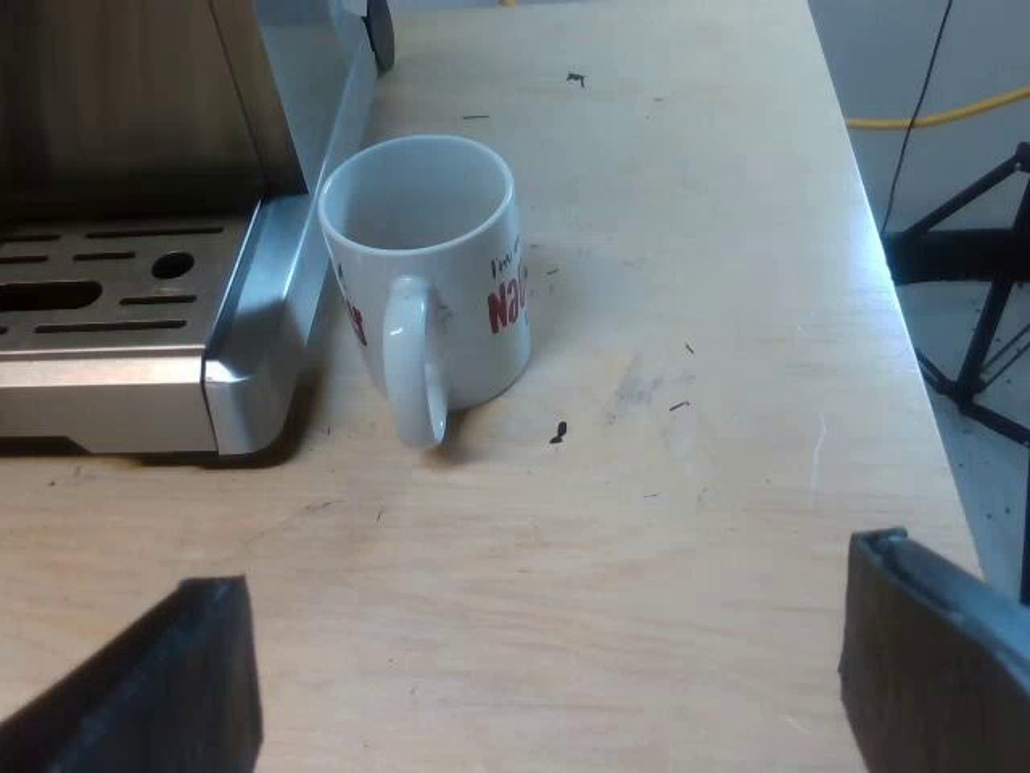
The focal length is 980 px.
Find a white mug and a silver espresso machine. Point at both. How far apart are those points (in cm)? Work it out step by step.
White mug: at (416, 213), depth ≈ 45.2 cm
Silver espresso machine: at (173, 129), depth ≈ 46.1 cm
Offset across the image ≈ 12.0 cm
Depth offset = 46.1 − 45.2 = 0.9 cm
Total distance = √(offset across the image² + depth offset²) = √(12.0² + 0.9²) = 12.0 cm
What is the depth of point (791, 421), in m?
0.44
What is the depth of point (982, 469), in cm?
134.1
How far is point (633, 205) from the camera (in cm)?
55.0
